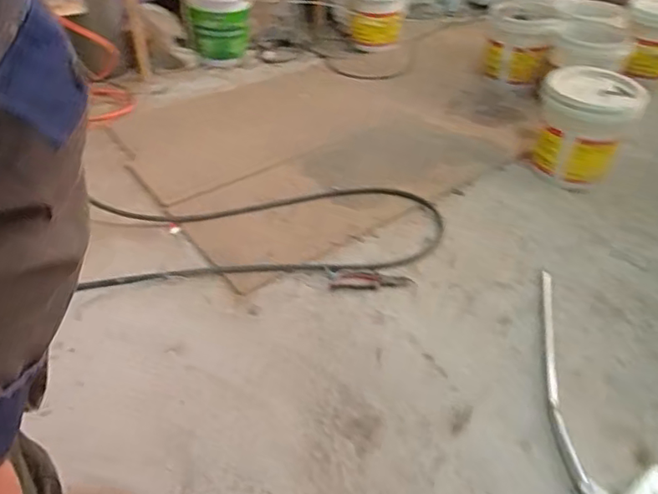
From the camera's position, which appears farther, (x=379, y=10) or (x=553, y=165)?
(x=379, y=10)

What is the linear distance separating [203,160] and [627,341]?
1397 mm

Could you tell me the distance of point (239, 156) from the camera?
1890mm

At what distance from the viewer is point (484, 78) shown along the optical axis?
2415 millimetres

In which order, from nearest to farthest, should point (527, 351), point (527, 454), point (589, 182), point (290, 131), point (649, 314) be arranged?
point (527, 454)
point (527, 351)
point (649, 314)
point (589, 182)
point (290, 131)

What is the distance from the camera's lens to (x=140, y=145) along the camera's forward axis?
192.3 centimetres

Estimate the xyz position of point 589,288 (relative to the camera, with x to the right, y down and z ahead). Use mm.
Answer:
(668, 106, 1405)

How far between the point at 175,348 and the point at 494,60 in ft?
6.20

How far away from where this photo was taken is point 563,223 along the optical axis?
1.60 m

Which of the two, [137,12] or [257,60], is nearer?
[137,12]

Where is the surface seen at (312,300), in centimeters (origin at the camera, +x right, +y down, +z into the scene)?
(-4.3, 13.5, 136.5)

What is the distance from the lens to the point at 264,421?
1093mm

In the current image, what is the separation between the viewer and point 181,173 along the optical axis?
5.958 ft

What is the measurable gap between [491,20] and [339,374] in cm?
181.3

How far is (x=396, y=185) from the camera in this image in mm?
1744

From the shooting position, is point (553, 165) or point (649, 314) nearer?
point (649, 314)

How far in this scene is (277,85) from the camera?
7.783 feet

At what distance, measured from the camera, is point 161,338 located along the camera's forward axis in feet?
4.15

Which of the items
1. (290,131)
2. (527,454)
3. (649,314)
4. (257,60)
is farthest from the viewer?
(257,60)

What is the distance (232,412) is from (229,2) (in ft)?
5.98

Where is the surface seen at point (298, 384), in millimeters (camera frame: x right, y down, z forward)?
(-65, 294, 1163)

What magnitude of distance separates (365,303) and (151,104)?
1.39 m

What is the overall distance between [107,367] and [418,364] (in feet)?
2.27
